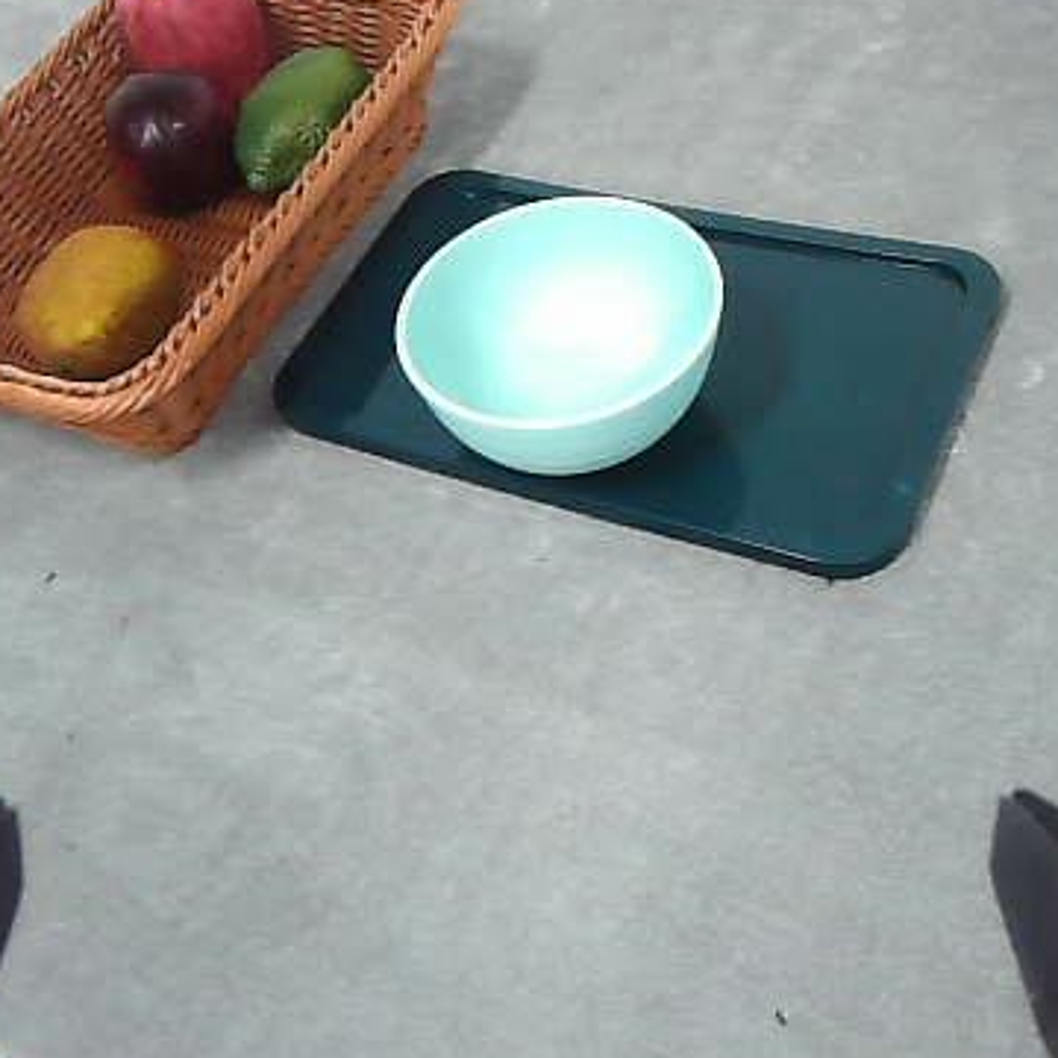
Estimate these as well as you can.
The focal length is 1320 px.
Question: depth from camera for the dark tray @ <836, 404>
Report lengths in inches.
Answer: Approx. 19.6 inches

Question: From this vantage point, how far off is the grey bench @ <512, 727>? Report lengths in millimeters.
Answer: Approx. 444 millimeters

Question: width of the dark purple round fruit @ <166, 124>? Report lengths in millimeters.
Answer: Approx. 50 millimeters

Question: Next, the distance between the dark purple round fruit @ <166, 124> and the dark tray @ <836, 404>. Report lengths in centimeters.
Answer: Approx. 32.1 centimeters

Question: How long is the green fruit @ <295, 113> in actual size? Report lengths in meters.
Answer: Approx. 0.074 meters

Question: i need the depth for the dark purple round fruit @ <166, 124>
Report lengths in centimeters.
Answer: Approx. 59.4 centimeters

